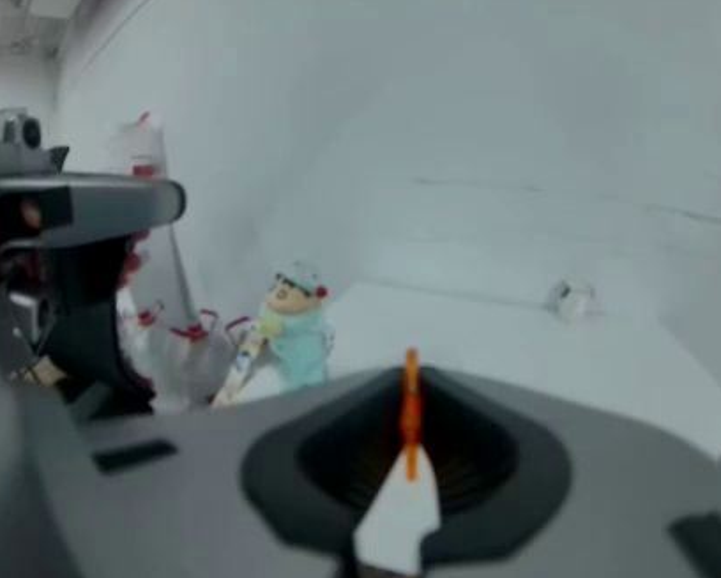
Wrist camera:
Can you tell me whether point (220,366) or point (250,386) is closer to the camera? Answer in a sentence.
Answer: Point (250,386) sits closer.
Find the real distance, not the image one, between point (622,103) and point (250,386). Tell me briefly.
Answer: Somewhere around 37.7 in.
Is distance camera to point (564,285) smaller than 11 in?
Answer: No.
